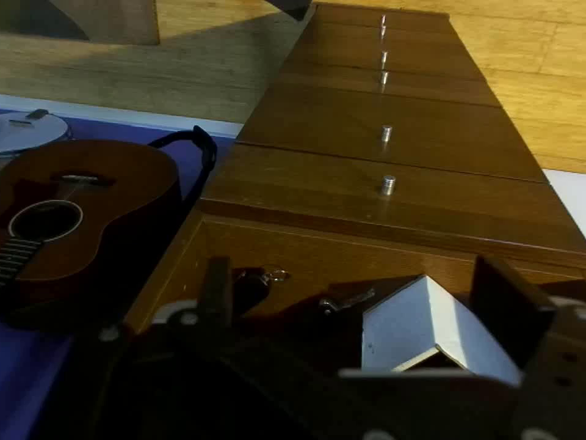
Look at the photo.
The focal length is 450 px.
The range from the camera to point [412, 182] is 473 mm.
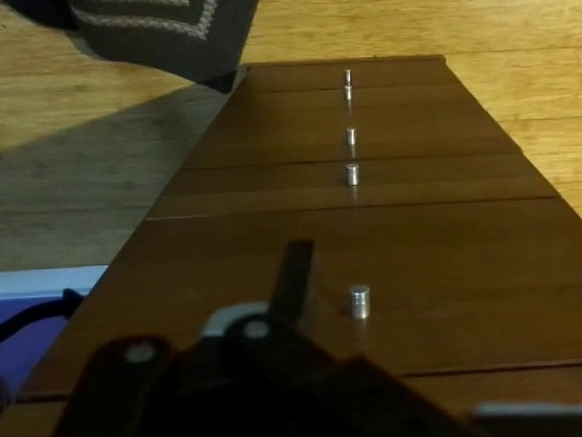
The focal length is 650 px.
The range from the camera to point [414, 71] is 1037 mm.
